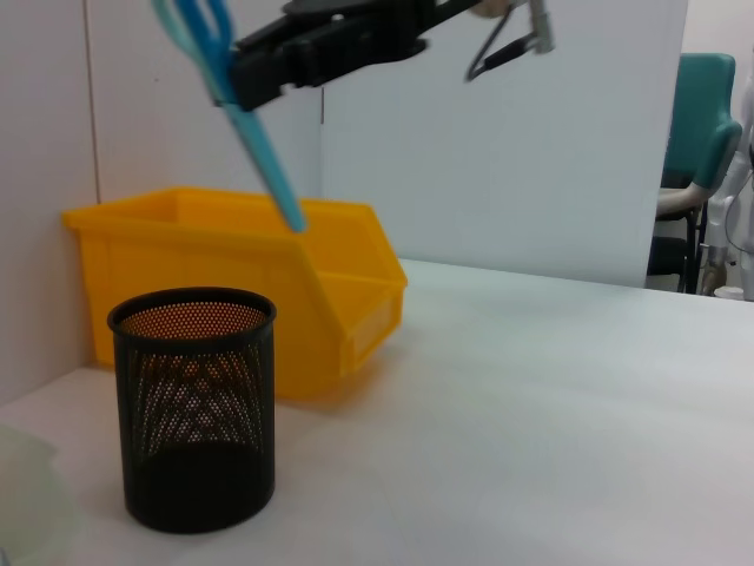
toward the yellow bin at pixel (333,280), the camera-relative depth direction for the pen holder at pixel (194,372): farther
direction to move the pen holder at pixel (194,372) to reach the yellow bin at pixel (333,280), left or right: right
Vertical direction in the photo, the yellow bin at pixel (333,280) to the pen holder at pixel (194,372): down.
